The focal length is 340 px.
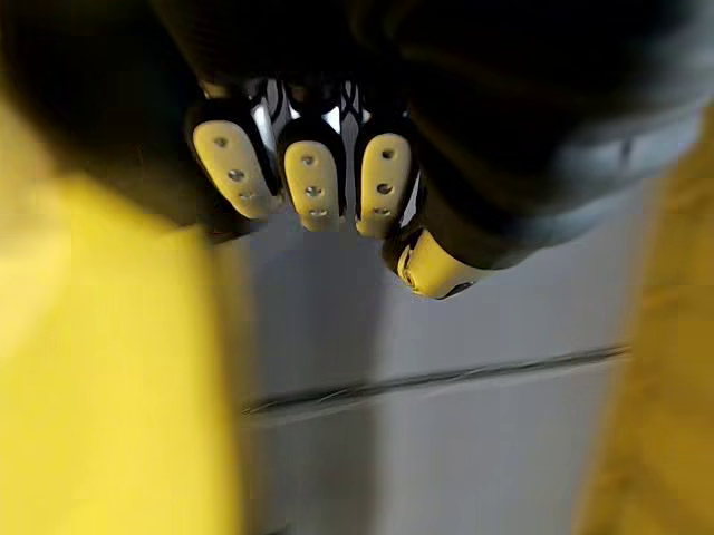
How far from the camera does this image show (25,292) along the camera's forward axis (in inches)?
4.81

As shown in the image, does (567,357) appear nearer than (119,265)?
No

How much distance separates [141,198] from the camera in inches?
4.37

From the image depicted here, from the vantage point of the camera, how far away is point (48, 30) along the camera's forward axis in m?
0.090

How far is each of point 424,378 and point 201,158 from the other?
862mm

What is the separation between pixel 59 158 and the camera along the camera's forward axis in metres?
0.112

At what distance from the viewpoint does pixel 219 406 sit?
0.718 ft

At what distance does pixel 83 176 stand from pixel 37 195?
0.025 meters

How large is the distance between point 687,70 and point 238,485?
296mm

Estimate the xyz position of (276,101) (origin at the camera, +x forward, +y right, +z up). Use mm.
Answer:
(86, -24, 45)

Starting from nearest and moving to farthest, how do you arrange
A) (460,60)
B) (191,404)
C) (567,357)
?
(460,60), (191,404), (567,357)

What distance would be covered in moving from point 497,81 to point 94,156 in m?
0.111

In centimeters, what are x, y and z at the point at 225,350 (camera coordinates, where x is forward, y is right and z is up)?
(22.8, -9.7, -5.1)

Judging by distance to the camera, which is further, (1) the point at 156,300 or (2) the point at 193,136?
(1) the point at 156,300

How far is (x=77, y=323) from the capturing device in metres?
0.139

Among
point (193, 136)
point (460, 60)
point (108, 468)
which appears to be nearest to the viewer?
point (460, 60)

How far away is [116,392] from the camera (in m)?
0.155

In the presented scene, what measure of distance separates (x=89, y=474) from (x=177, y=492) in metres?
0.046

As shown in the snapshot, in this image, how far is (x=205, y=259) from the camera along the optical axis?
0.682 ft

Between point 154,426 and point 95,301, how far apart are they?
0.075 meters

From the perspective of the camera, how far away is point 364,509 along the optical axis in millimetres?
918

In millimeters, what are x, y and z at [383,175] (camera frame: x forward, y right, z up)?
(92, 4, 28)

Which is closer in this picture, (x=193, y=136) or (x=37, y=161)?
(x=193, y=136)
